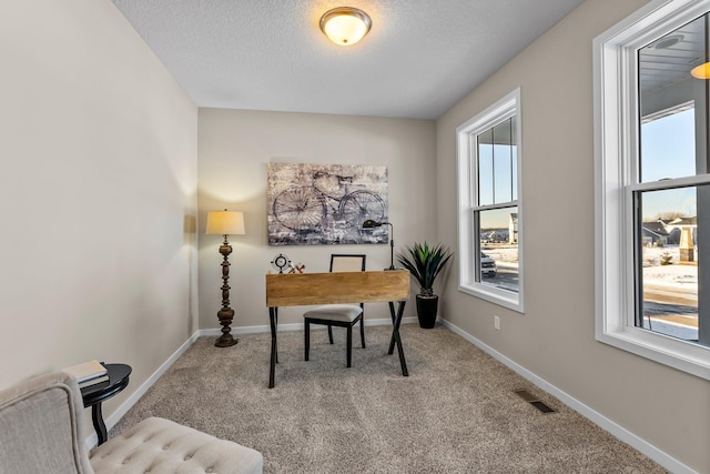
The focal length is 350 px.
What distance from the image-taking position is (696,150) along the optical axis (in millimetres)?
1729

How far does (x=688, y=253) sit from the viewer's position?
178 centimetres

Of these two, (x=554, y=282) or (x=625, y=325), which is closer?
(x=625, y=325)

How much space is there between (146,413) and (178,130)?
240cm

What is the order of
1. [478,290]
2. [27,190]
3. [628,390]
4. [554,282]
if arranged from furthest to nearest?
[478,290]
[554,282]
[628,390]
[27,190]

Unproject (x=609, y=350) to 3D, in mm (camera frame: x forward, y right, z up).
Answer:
(2035, 1474, -655)

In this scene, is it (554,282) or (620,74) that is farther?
(554,282)

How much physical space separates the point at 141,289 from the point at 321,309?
1412 millimetres

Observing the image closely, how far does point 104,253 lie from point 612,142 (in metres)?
3.03

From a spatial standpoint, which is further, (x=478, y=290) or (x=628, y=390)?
(x=478, y=290)

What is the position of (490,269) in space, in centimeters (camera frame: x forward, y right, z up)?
(357, 138, -33)

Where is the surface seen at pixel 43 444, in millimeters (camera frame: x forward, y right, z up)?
(864, -765, -510)

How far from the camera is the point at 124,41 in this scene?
2.30m

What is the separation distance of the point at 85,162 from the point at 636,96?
308 cm

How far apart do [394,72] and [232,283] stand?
279cm

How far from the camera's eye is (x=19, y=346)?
144 centimetres

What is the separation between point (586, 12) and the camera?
2.17 meters

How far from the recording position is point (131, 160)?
2381 millimetres

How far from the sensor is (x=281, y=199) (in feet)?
13.3

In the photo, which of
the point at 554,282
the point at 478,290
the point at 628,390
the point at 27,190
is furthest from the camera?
the point at 478,290

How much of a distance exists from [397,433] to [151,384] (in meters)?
1.90

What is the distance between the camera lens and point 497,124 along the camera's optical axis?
3408 mm

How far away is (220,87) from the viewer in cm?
339
